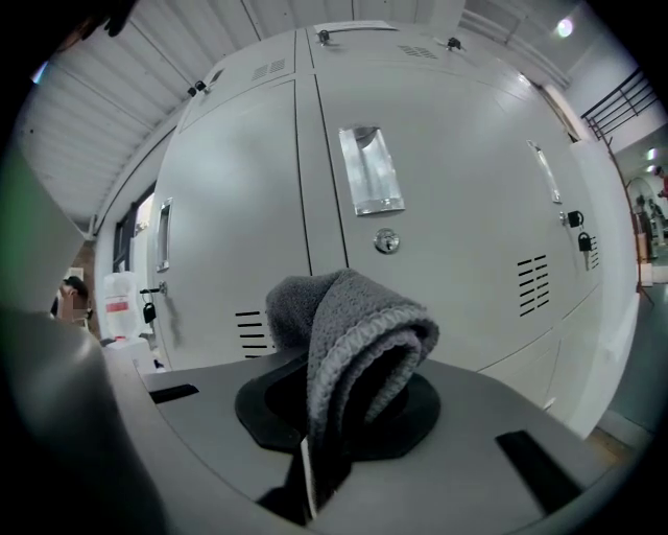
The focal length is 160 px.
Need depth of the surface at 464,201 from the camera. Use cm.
Maybe 11.3 cm.
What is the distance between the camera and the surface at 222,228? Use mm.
Depth: 138 mm.
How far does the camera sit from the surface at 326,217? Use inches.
5.0 in, roughly.
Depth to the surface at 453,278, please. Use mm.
Somewhere near 112 mm.
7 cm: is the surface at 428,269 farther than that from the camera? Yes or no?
Yes
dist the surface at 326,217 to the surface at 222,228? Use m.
They're about 0.110 m apart.
